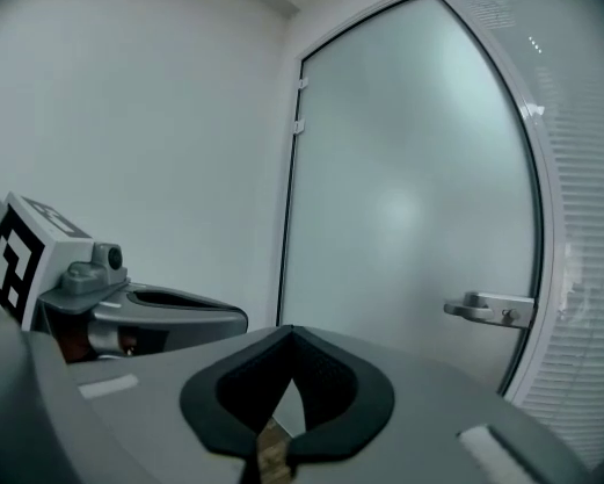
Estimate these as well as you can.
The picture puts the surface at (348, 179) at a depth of 59.2 centimetres.
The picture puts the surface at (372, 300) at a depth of 50.0 centimetres.
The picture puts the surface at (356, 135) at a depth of 56.9 centimetres.
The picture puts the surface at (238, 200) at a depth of 79.5 centimetres.
